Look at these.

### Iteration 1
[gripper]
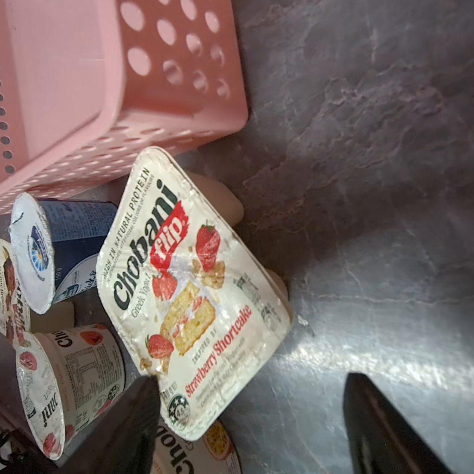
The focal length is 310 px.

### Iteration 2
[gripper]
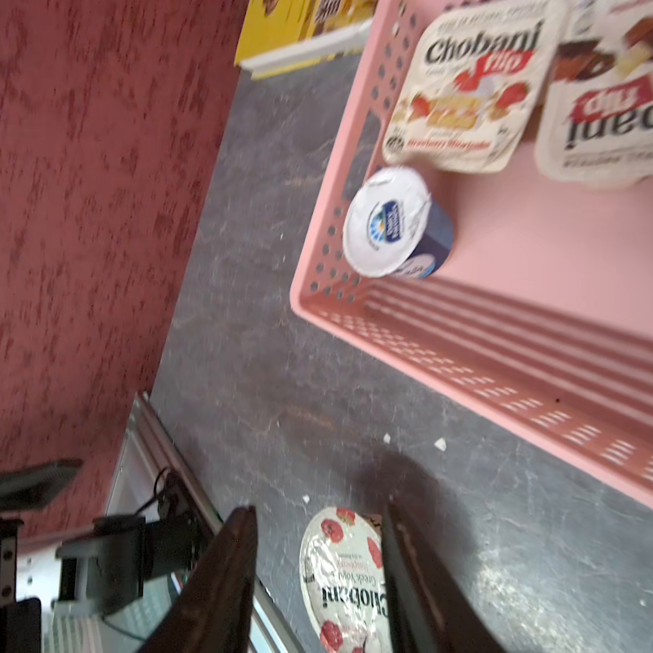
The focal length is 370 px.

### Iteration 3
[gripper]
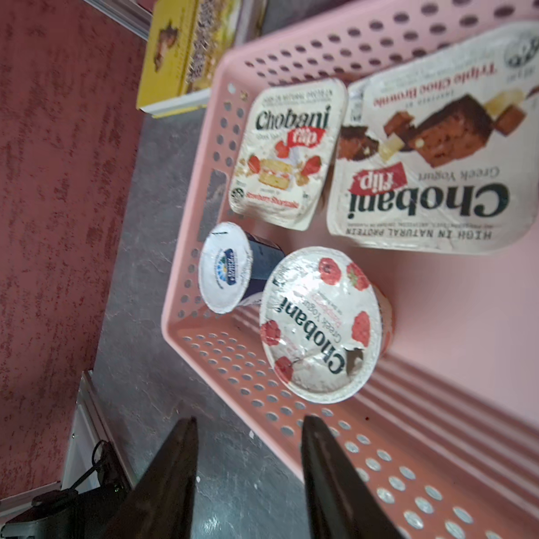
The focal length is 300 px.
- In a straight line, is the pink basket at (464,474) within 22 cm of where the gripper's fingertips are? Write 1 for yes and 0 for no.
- 1
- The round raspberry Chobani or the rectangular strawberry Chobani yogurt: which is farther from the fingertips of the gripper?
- The rectangular strawberry Chobani yogurt
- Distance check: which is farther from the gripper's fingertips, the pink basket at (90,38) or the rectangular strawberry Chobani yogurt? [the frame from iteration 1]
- The pink basket
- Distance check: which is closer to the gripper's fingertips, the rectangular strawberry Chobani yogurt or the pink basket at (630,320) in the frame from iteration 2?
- The pink basket
